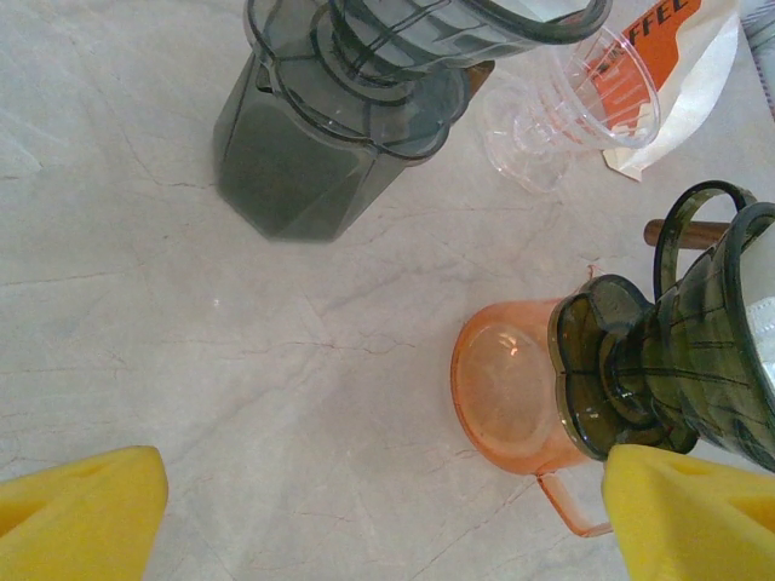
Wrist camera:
Suppose the dark dripper at pixel (677, 351) stays put and the grey carafe at pixel (310, 147) is blown away from it. Would the grey carafe at pixel (310, 147) drift to the right in the photo?
=> No.
Suppose the grey carafe at pixel (310, 147) slid a tiny bit left within the picture. Would its on-screen distance from the dark dripper at pixel (677, 351) grow?
=> Yes.
Which statement about distance from the camera is false: the orange cup at pixel (515, 387) is nearer or the grey carafe at pixel (310, 147) is nearer?
=> The orange cup is nearer.
Would packing the orange cup at pixel (515, 387) away shrink the tally of items right of the gripper in the camera's view?
=> Yes.
If the camera wanted to lean toward the orange cup at pixel (515, 387), which way would it lean, right or left?
=> Right.
If the camera may only move in a straight line, which of the orange cup at pixel (515, 387) or the grey carafe at pixel (310, 147) is the longer trip to bump?
=> The orange cup.
